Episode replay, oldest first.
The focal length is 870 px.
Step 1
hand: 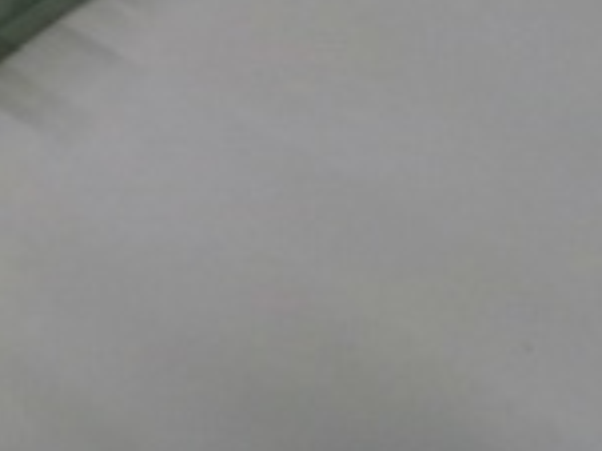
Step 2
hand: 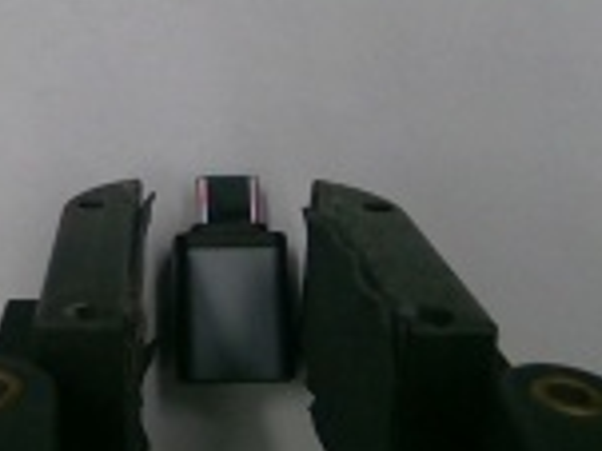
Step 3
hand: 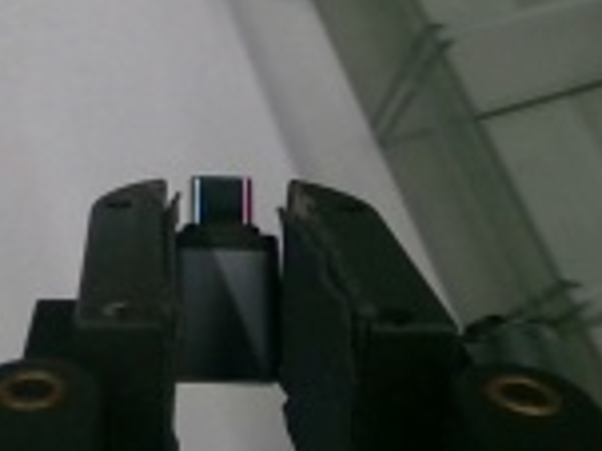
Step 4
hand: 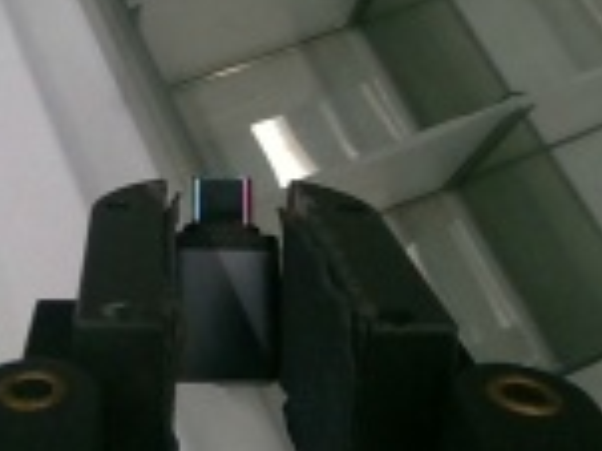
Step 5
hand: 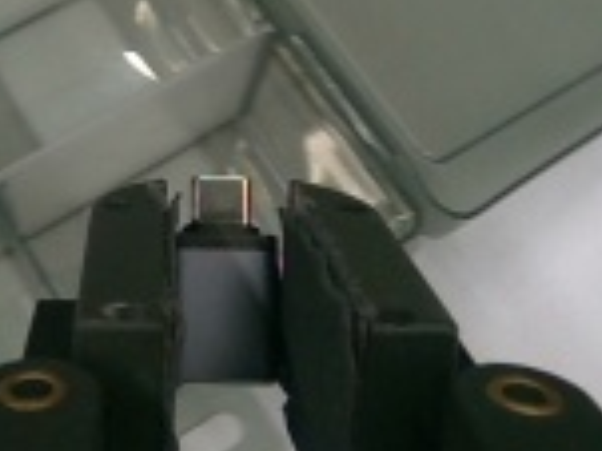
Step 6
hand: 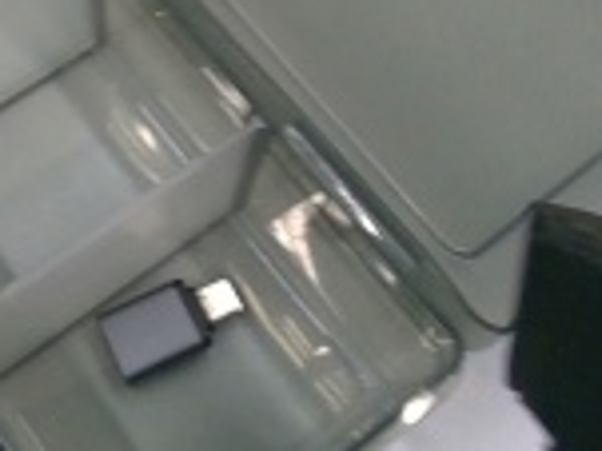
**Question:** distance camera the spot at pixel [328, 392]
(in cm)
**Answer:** Around 17.3 cm

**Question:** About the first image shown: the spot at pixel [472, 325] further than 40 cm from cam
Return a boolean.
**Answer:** False

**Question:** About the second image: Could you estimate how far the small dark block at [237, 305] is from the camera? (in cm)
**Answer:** Around 10.7 cm

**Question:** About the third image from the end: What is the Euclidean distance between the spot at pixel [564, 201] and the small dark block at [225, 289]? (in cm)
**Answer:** Around 10.8 cm

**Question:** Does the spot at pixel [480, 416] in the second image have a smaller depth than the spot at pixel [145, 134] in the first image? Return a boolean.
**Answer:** True

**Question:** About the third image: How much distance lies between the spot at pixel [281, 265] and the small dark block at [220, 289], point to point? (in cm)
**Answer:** Around 0.9 cm

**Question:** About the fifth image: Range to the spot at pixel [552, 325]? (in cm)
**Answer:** Around 21.4 cm

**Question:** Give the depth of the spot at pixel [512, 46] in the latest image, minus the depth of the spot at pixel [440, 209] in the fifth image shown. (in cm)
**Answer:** 3.3 cm

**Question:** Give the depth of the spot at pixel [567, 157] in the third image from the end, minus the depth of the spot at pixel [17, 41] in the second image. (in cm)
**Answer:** 10.6 cm

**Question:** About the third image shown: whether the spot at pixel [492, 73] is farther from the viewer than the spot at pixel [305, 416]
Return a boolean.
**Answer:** True

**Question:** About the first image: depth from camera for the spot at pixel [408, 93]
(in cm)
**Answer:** Around 28.2 cm

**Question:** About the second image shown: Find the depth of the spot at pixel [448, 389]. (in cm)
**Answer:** Around 6.8 cm

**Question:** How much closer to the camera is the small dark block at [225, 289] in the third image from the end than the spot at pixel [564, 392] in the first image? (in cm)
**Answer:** 12.9 cm

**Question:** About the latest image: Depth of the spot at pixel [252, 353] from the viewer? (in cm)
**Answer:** Around 17.2 cm

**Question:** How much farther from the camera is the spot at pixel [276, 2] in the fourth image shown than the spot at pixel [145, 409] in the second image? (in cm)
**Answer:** 8.7 cm

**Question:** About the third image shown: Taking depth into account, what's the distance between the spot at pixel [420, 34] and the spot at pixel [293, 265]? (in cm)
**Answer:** Around 8.1 cm

